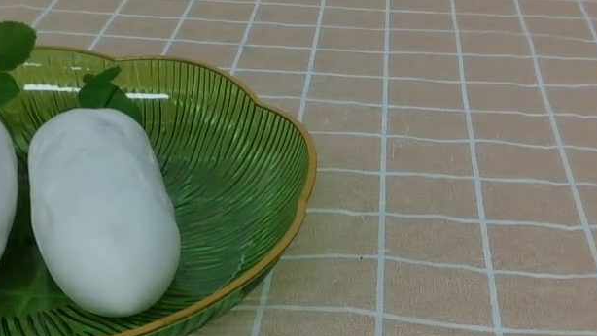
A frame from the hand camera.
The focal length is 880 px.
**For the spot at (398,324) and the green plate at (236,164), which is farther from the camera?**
the green plate at (236,164)

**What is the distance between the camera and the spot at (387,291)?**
about 37.4 cm

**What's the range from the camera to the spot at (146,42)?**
about 61.2 cm

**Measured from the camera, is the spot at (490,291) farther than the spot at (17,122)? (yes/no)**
no

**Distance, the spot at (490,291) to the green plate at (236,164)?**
about 14.0 cm

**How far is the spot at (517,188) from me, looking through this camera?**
about 45.5 cm

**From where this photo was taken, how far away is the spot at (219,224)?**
about 41.0 cm

